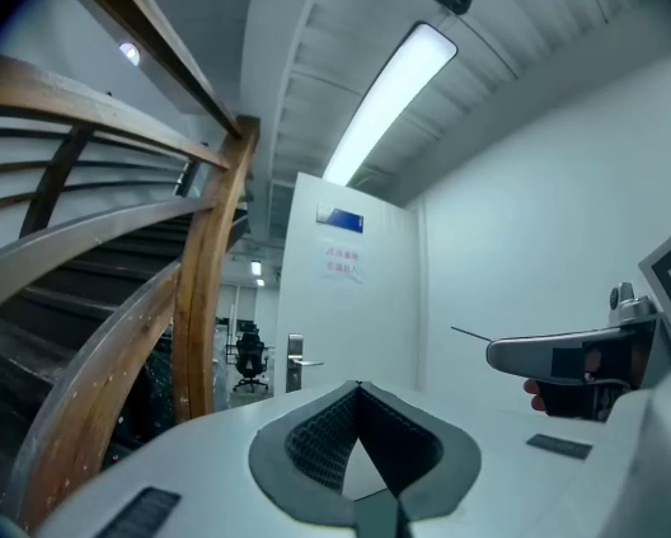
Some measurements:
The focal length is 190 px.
Question: Depth of the point at column 402, row 331 from the viewer?
Answer: About 1.055 m.

Question: Let me know the depth of the point at column 268, row 346.
Answer: 3.719 m from the camera.

Question: When you look at this picture and think about how far things are from the camera, which would you say is nearer, the point at column 256, row 144 or the point at column 224, row 149?
Answer: Looks like the point at column 224, row 149.

Question: Depth check: which is nearer the camera, the point at column 428, row 122 or the point at column 475, row 140?
Answer: The point at column 475, row 140, I think.

Question: Distance, the point at column 224, row 149 to the point at column 400, row 352?
Answer: My estimate is 1.487 m.

Question: depth of the point at column 400, row 352
Answer: Around 1.022 m.

Question: how far is the point at column 256, row 144 from the point at column 402, row 331 in real life
Answer: Roughly 1.452 m in a straight line.

